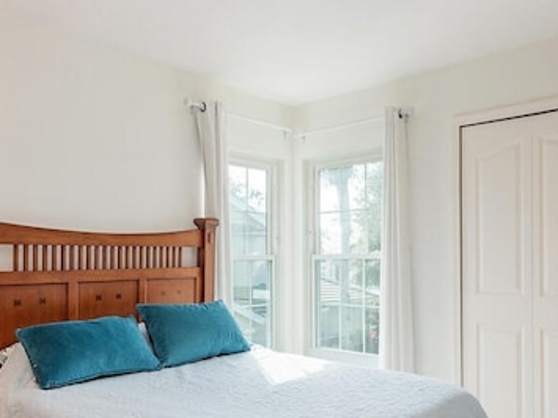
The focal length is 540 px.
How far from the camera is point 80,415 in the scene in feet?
6.40

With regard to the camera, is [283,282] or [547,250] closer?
[547,250]

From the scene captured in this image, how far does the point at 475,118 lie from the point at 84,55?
96.3 inches

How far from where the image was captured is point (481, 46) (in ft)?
11.3

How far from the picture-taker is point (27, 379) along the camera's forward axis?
2351 mm

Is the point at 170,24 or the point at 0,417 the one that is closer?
the point at 0,417

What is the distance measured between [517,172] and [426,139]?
2.22 ft

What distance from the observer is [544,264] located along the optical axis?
128 inches

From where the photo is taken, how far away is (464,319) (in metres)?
3.55

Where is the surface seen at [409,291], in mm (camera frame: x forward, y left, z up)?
(3700, -901, -576)

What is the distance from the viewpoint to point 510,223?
11.2 ft

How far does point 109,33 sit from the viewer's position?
3200 millimetres

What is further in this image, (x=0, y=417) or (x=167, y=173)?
(x=167, y=173)

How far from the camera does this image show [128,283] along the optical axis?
3229 mm

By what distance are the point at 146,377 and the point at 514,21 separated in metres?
2.69

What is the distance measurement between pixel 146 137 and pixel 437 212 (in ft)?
6.57

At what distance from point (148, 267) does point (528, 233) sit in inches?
92.9

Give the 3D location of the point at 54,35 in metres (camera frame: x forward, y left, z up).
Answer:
(3.15, 1.25, 0.95)

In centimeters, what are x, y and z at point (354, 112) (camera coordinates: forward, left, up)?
(427, -58, 73)

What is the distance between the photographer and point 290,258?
451 centimetres

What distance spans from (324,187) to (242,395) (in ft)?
8.47

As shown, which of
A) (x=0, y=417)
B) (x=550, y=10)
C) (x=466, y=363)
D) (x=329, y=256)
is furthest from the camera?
(x=329, y=256)

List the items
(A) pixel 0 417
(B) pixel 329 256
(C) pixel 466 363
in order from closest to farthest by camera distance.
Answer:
(A) pixel 0 417, (C) pixel 466 363, (B) pixel 329 256
